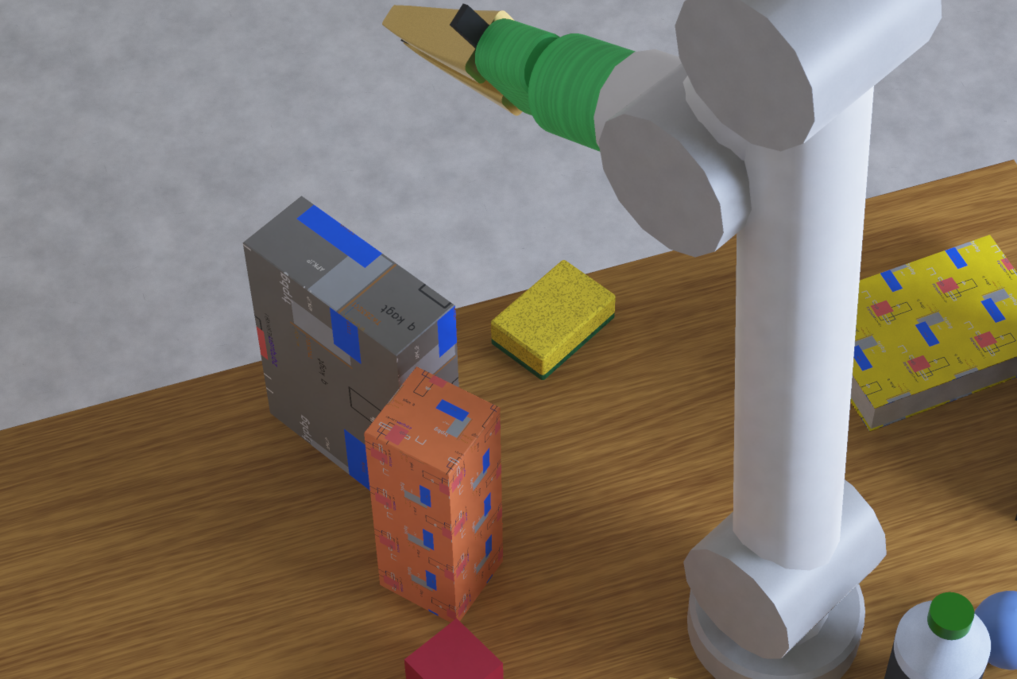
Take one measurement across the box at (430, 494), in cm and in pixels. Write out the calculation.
Real size ≈ 9.5 cm
Edge pixels: (371, 495), (500, 493)
Size in the image = √((500 − 371)² + (495 − 493)²) = 129 px
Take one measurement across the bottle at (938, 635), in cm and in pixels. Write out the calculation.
Real size ≈ 6.3 cm
Edge pixels: (895, 635), (988, 635)
Size in the image = 988 − 895 = 93 px
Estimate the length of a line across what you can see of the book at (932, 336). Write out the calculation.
Real size ≈ 12.2 cm
Edge pixels: (907, 264), (955, 399)
Size in the image = √((955 − 907)² + (399 − 264)²) = 143 px
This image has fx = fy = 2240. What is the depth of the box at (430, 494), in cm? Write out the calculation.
Distance from the camera = focal length × real size ÷ size in the image = 2240 × 9.5 ÷ 129 = 165.0 cm
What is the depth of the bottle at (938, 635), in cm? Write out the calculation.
Distance from the camera = focal length × real size ÷ size in the image = 2240 × 6.3 ÷ 93 = 151.7 cm
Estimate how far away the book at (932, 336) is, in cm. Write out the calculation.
Distance from the camera = focal length × real size ÷ size in the image = 2240 × 12.2 ÷ 143 = 191.1 cm
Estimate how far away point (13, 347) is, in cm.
281.3
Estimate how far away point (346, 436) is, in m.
1.700
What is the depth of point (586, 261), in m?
2.888
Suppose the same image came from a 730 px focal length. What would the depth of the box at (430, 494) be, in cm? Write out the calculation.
Distance from the camera = focal length × real size ÷ size in the image = 730 × 9.5 ÷ 129 = 53.8 cm
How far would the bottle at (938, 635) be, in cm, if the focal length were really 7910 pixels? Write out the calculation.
Distance from the camera = focal length × real size ÷ size in the image = 7910 × 6.3 ÷ 93 = 535.8 cm
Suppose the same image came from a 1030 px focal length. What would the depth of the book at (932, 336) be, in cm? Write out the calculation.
Distance from the camera = focal length × real size ÷ size in the image = 1030 × 12.2 ÷ 143 = 87.9 cm
